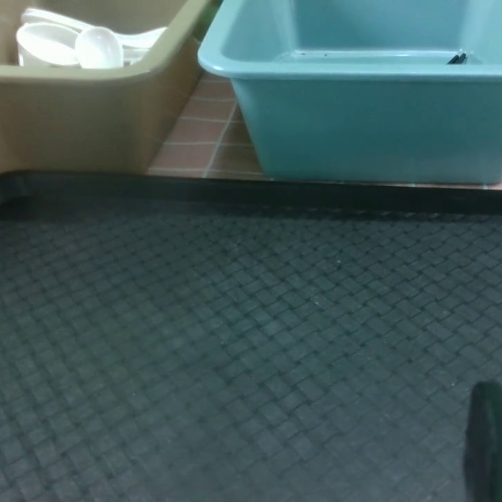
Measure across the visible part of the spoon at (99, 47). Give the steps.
Real span ≈ 4.5 cm
Edges: (74, 47), (122, 47)
Apparent span = 122 − 74 = 48 px
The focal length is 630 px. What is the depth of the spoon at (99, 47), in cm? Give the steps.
Depth = focal length × real span / apparent span = 630 × 4.5 / 48 = 59.1 cm
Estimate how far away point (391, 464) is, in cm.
26.6
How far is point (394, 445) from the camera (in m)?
0.27
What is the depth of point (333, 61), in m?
0.62
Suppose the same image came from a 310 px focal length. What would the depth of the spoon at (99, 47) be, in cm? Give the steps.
Depth = focal length × real span / apparent span = 310 × 4.5 / 48 = 29.1 cm
